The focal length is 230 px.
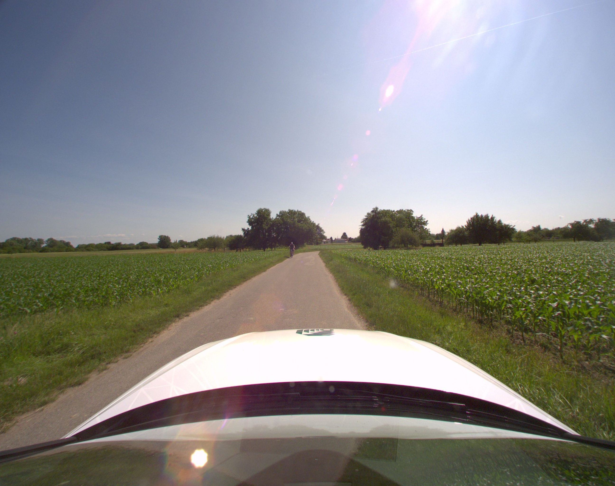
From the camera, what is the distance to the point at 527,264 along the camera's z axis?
43.8 feet

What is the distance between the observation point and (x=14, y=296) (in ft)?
31.2

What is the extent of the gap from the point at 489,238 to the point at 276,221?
58.5 m

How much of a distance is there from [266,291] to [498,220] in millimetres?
77772

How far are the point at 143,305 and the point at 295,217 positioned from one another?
62.3 meters

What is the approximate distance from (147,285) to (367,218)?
51.0 meters

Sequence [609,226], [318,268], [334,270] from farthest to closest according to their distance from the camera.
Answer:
[609,226] → [318,268] → [334,270]

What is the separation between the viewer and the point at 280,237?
6927 centimetres

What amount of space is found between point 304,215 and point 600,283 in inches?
2559

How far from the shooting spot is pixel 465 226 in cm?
6771

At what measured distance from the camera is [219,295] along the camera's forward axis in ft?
23.2

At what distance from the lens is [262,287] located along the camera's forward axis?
338 inches

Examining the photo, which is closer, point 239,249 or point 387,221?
point 387,221

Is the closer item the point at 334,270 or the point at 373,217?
the point at 334,270

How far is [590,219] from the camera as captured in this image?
6813cm

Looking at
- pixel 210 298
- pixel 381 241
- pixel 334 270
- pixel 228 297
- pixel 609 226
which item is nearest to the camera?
pixel 210 298

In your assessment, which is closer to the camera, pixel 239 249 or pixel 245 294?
pixel 245 294

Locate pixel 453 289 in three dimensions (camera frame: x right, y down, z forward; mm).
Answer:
(3848, 1290, 6267)

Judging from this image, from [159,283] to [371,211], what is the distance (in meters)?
49.1

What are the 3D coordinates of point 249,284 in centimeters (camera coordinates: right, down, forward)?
(-257, 172, 945)

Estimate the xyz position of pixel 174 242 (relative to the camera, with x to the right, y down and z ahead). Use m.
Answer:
(-42.95, 0.29, 71.96)

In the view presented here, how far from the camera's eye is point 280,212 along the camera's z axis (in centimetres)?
7144

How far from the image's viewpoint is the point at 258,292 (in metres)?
7.53
